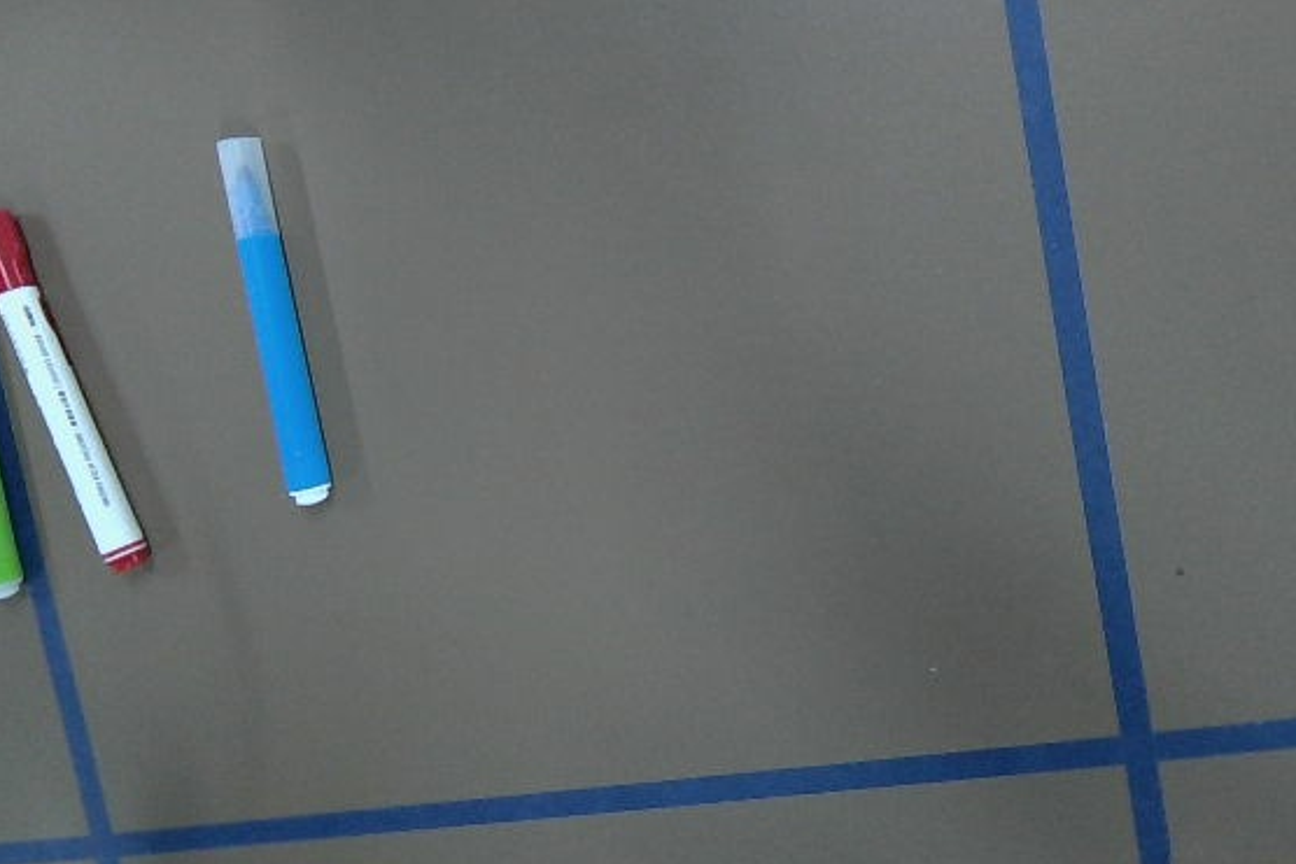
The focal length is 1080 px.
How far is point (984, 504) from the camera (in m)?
0.355
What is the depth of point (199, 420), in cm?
40.6
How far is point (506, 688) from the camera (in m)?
0.392
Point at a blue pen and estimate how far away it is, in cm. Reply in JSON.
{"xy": [245, 166], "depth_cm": 38.2}
